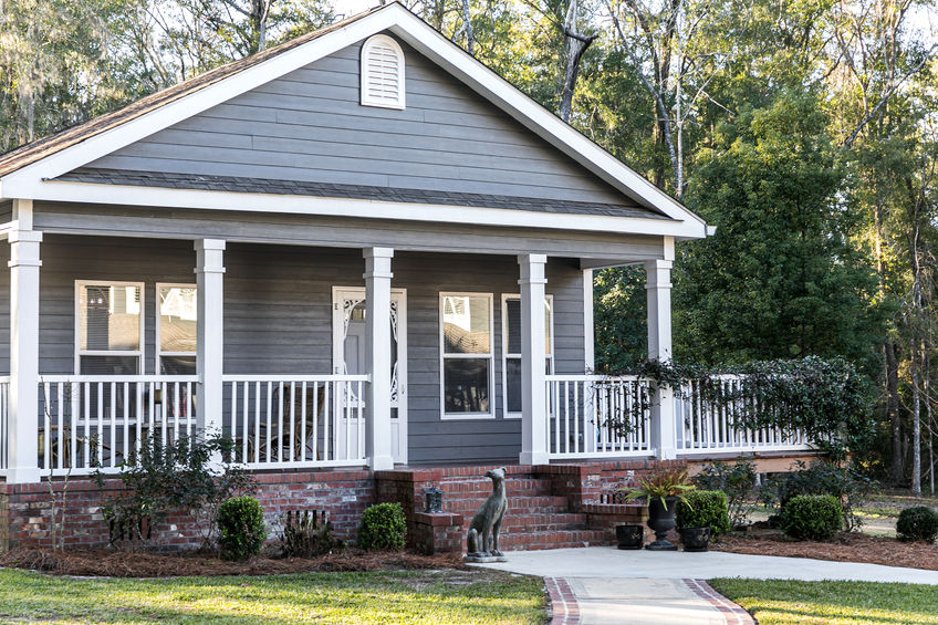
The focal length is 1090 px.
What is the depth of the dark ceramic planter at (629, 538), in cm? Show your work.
Edges: (615, 535), (643, 535)
Actual size: about 31.0 cm
Size in pixels = 643 - 615 = 28 px
Distance from the camera = focal length * actual size / size in pixels = 1090 * 31.0 / 28 = 1206.8 cm
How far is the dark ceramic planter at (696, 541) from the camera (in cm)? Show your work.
Edges: (679, 538), (709, 538)
Actual size: about 32.5 cm
Size in pixels = 709 - 679 = 30 px
Distance from the camera = focal length * actual size / size in pixels = 1090 * 32.5 / 30 = 1180.8 cm
